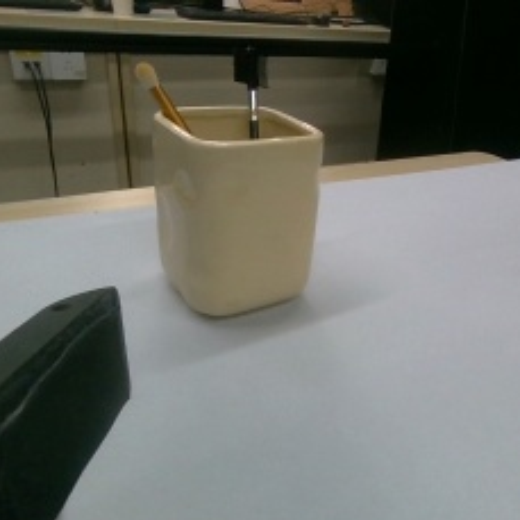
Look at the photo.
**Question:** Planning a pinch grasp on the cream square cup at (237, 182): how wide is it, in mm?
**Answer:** 97 millimetres

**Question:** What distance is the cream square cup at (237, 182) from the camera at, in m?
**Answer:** 0.256 metres

